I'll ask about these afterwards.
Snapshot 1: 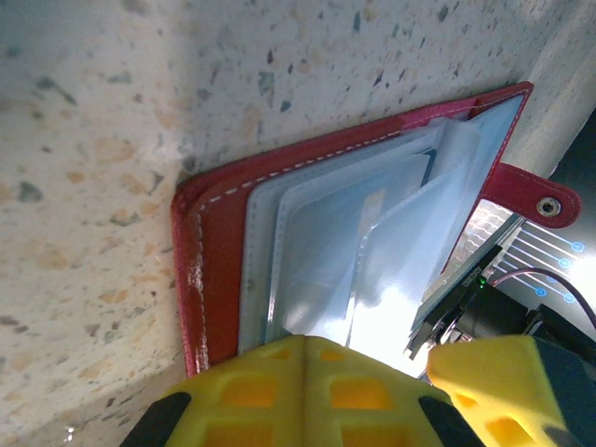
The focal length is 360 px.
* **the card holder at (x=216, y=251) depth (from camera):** 60 millimeters
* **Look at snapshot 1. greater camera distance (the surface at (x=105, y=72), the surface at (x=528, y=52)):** The surface at (x=528, y=52)
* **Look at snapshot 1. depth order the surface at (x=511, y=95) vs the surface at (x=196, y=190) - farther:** The surface at (x=511, y=95)
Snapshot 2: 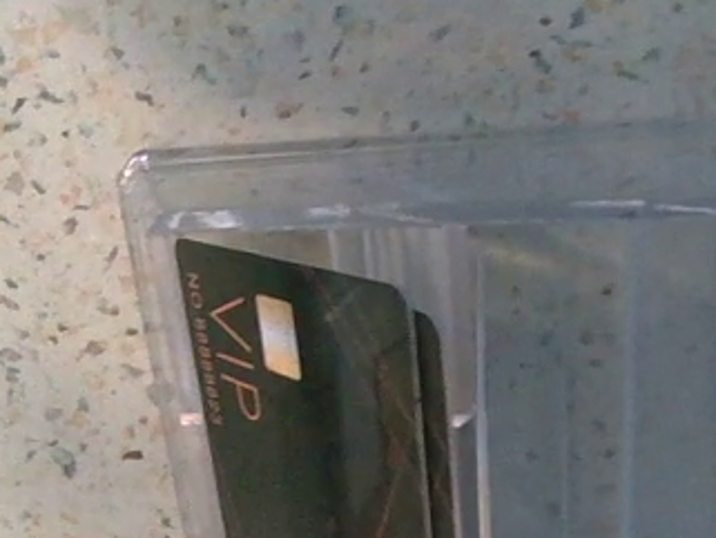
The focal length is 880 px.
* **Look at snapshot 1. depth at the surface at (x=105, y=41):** 36 millimeters
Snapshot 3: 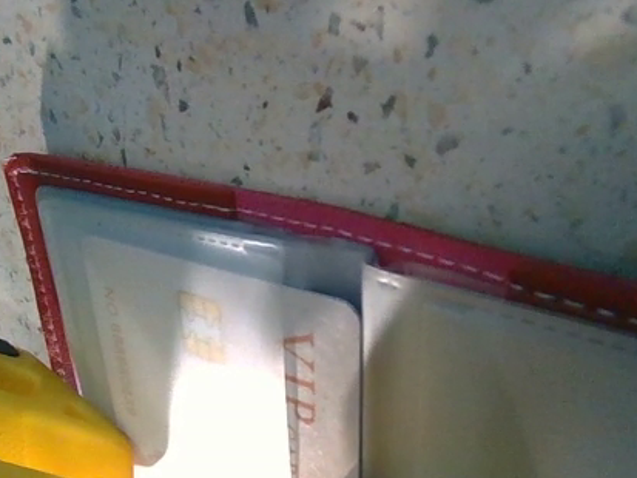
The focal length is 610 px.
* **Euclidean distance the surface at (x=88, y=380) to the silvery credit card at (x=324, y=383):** 61 millimeters
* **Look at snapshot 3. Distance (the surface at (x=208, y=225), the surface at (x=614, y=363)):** 55 millimeters
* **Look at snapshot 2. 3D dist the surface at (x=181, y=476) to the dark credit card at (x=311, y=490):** 40 millimeters
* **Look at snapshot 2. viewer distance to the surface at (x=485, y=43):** 136 millimeters
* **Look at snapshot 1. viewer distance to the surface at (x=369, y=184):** 88 millimeters
